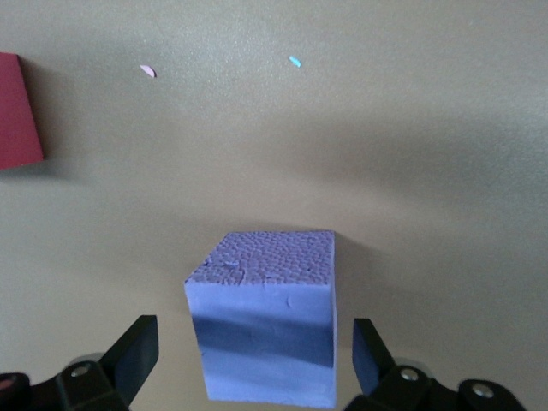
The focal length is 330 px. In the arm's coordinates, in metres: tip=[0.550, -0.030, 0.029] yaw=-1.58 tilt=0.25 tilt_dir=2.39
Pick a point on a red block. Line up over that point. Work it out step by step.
Red block: pixel (18, 112)
Spot straight below the gripper: (255, 334)
Gap right in the picture ~ -0.136 m
Gap up in the picture ~ 0.109 m
Picture right, in the arm's axes = (cos(yaw), sin(yaw)) = (cos(-1.58), sin(-1.58)) = (-0.009, -1.000)
Picture up, in the arm's axes = (-sin(yaw), cos(yaw)) = (1.000, -0.009)
Move = gap right * picture right + gap up * picture up = -0.136 * (-0.009, -1.000) + 0.109 * (1.000, -0.009) = (0.110, 0.135) m
Goal = tip + move = (0.550, -0.030) + (0.110, 0.135) = (0.660, 0.105) m
Length of the move = sqrt(0.110**2 + 0.135**2) = 0.174 m
Lined up to begin with (within 0.02 m)? 0.174 >= 0.02, so no
